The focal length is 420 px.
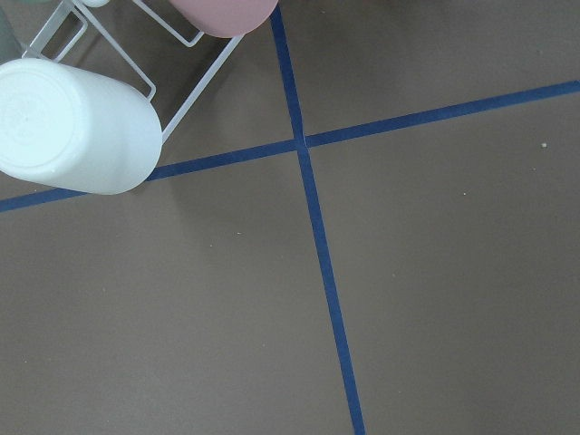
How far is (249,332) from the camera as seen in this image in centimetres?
36.5

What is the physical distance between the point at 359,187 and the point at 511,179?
127 millimetres

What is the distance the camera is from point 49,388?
37.2cm

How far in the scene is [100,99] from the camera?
0.210m

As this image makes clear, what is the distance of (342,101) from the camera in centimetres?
34.8

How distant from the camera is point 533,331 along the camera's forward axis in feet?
1.180

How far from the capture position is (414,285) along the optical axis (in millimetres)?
359

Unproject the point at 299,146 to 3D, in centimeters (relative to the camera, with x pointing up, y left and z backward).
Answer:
(6.1, -0.8, -35.2)

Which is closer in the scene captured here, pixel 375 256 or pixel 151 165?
pixel 151 165

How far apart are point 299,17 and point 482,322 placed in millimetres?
298

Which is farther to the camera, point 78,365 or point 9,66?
point 78,365

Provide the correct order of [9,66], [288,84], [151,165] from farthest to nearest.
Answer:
[288,84] > [151,165] > [9,66]

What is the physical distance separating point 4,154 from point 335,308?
0.860 feet

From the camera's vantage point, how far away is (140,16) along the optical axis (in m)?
0.346

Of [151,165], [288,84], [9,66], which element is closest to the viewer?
[9,66]

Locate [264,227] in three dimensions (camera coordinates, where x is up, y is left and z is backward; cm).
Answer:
(-0.7, 2.2, -35.8)

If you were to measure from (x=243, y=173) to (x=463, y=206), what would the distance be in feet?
0.613

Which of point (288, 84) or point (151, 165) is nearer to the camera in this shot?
point (151, 165)

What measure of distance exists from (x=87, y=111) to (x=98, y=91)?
0.021 meters

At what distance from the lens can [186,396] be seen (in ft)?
1.214

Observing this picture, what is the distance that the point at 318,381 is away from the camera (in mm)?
367

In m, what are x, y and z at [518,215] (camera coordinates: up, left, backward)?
(0.003, -0.192, -0.353)

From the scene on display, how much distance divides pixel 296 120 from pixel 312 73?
0.040m
